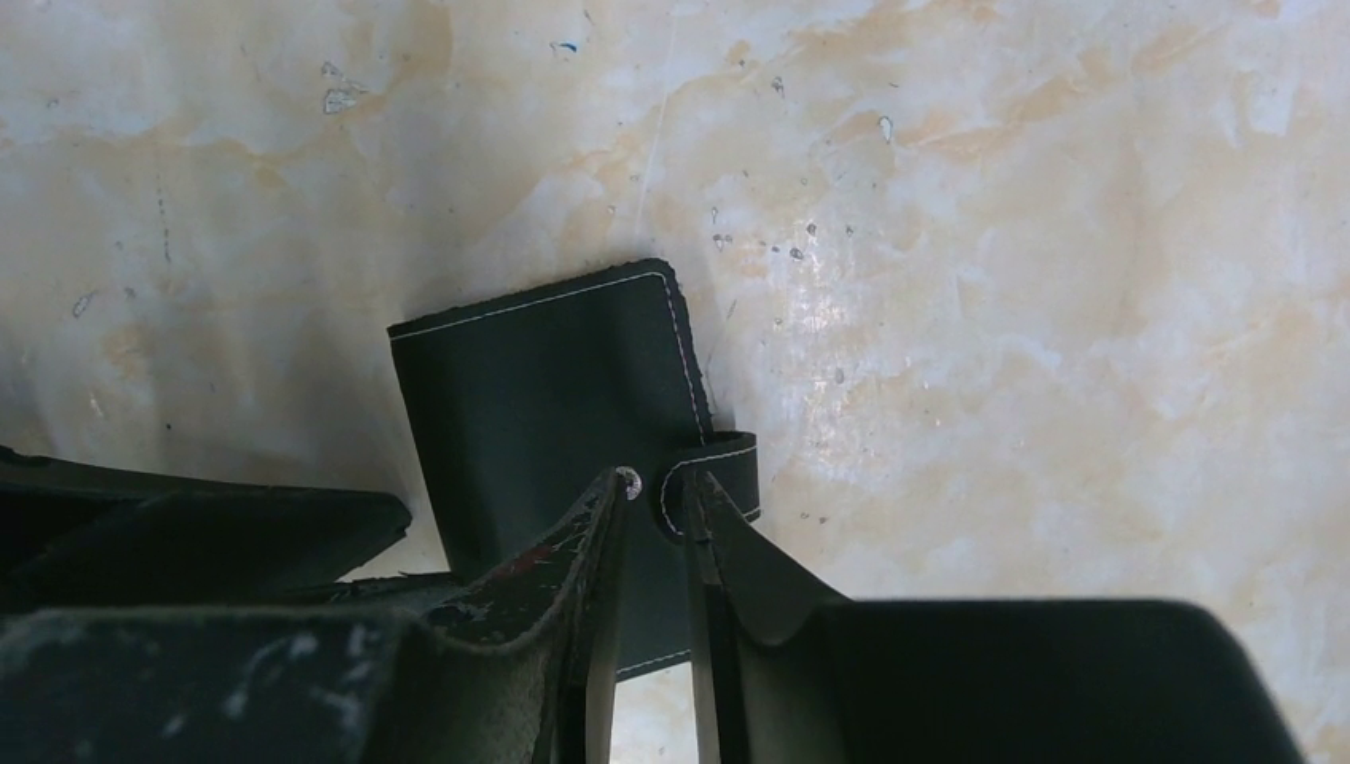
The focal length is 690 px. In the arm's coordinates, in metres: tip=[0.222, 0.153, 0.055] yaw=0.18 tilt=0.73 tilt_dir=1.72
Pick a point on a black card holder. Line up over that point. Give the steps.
Black card holder: pixel (550, 381)
Going straight down, the gripper lands at: (656, 448)
Offset right in the picture: about -0.027 m
Offset up in the picture: about 0.017 m
Picture right, in the arm's axes = (cos(yaw), sin(yaw)) = (cos(0.18), sin(0.18)) = (0.984, 0.179)
Picture up, in the arm's axes = (-sin(yaw), cos(yaw)) = (-0.179, 0.984)
Move = offset right * picture right + offset up * picture up = -0.027 * (0.984, 0.179) + 0.017 * (-0.179, 0.984) = (-0.030, 0.012) m
New position = tip + move = (0.222, 0.153) + (-0.030, 0.012) = (0.192, 0.165) m
Length of the move = sqrt((-0.030)^2 + 0.012^2) = 0.032 m
Lined up to begin with (within 0.02 m)? 0.032 >= 0.02, so no
